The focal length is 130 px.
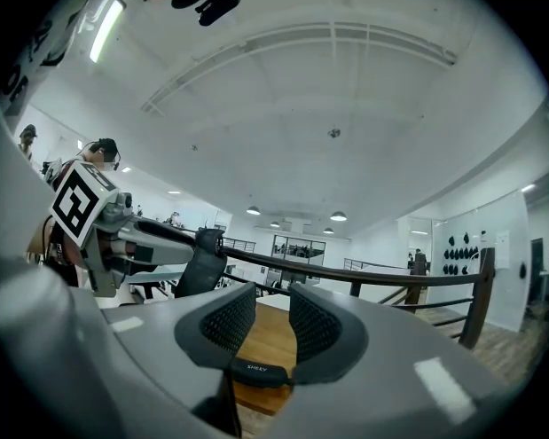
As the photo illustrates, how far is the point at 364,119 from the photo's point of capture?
1775mm

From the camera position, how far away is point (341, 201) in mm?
4283

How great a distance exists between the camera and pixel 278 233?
6.541m

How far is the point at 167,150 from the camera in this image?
112.20 inches

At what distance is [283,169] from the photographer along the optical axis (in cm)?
349.6

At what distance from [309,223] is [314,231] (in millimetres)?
476

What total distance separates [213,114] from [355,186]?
3.964 m

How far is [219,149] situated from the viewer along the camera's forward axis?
10.009ft

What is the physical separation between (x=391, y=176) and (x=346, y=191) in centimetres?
146.3

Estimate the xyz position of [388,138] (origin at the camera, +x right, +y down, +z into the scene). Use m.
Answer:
(2.239, -1.593, 1.928)

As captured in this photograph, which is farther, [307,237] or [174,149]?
[307,237]

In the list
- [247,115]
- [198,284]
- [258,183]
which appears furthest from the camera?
[258,183]

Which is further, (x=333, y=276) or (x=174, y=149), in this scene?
(x=174, y=149)

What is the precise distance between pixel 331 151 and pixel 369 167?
1072 millimetres

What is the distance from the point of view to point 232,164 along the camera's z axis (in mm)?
3534

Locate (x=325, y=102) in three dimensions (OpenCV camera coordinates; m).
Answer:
(0.853, -1.949, 1.725)

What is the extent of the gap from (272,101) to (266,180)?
7.608 ft

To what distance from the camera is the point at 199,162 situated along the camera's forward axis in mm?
3437

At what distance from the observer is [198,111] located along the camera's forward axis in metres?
2.062

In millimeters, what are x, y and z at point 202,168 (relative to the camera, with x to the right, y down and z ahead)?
(-2156, -1541, 3613)

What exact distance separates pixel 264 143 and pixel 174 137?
2307mm

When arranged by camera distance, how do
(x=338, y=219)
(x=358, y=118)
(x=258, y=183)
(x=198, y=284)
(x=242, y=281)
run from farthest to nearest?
(x=258, y=183)
(x=338, y=219)
(x=358, y=118)
(x=242, y=281)
(x=198, y=284)

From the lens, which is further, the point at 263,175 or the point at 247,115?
the point at 263,175
